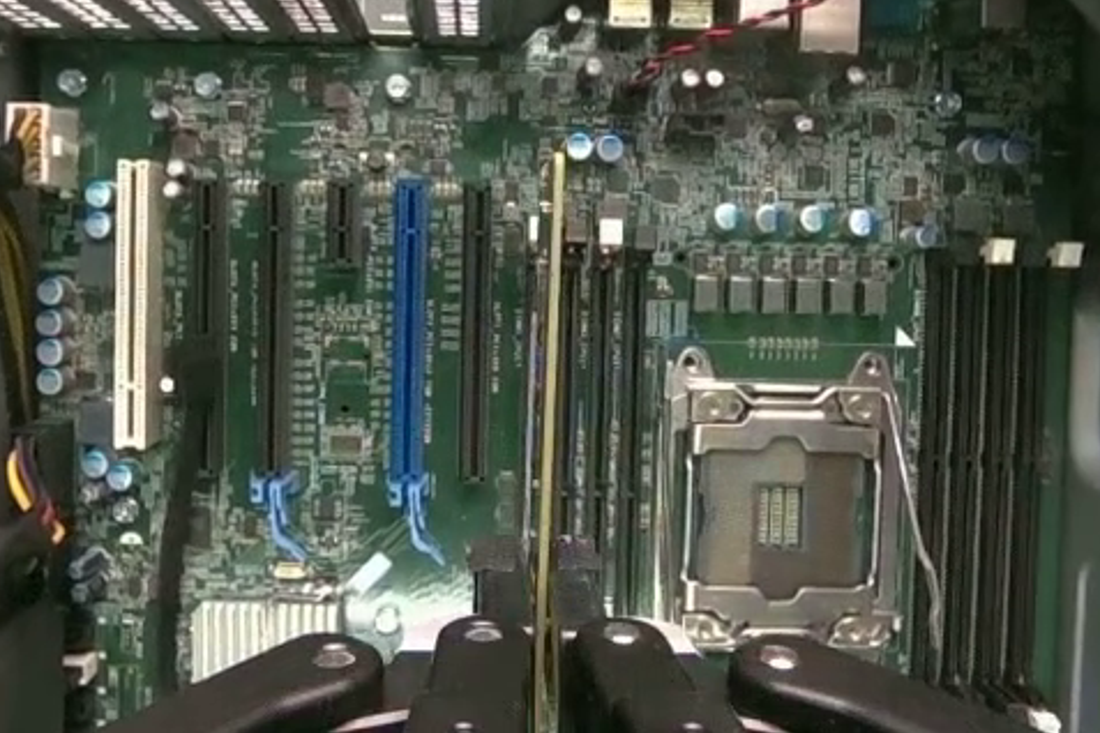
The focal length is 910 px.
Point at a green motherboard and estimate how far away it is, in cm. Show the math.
Location: (764, 194)
Opposite edges: (50, 384), (926, 323)
Span in the image = sqrt((926 - 50)^2 + (384 - 323)^2) = 878 px
Real span ≈ 27.2 cm
Depth = focal length * real span / span in the image = 910 * 27.2 / 878 = 28.2 cm
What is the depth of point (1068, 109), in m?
0.283
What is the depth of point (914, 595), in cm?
28.4
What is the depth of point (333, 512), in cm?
28.2
